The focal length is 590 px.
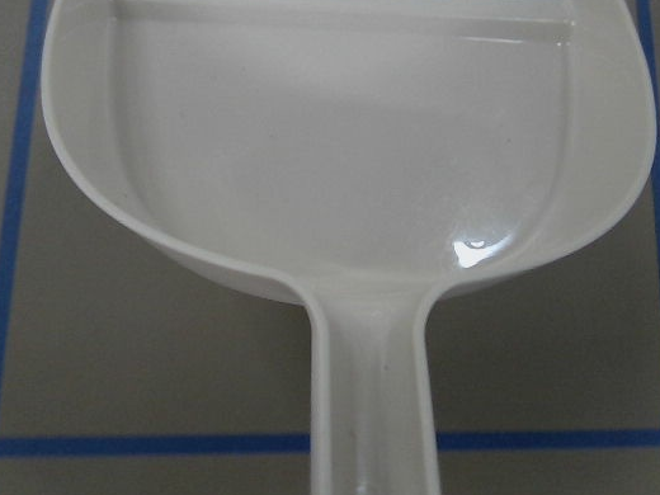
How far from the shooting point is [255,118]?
0.804 feet

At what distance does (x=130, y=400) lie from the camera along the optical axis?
1.046ft

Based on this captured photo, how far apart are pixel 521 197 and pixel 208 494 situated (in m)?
0.221

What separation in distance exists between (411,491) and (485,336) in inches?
8.14

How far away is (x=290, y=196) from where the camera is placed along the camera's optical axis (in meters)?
0.239

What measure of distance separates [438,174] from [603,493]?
227mm

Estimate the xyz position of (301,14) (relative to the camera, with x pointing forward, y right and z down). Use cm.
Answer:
(26.0, -1.3, -10.3)

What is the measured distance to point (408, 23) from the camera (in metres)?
0.264

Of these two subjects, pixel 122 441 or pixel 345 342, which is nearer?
pixel 345 342

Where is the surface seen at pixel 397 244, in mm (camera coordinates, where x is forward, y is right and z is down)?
(231, 27, -1)

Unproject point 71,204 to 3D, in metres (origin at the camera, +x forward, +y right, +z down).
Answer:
(0.330, -0.144, -0.024)

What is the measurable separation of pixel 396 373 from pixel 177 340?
0.627 ft

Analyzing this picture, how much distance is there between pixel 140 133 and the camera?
0.242 m

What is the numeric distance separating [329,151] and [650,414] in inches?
10.23

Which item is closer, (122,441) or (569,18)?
(569,18)

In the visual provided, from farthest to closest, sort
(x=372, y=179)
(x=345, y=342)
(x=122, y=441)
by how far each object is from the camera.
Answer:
(x=122, y=441), (x=372, y=179), (x=345, y=342)

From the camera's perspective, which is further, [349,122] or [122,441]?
[122,441]

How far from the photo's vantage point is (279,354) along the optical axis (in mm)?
332

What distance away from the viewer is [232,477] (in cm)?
31.9

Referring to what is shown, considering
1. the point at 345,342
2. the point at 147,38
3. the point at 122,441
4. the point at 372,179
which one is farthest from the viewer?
the point at 122,441

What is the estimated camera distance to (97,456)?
0.313m

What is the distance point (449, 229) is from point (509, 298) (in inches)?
5.32

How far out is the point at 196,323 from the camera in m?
0.329
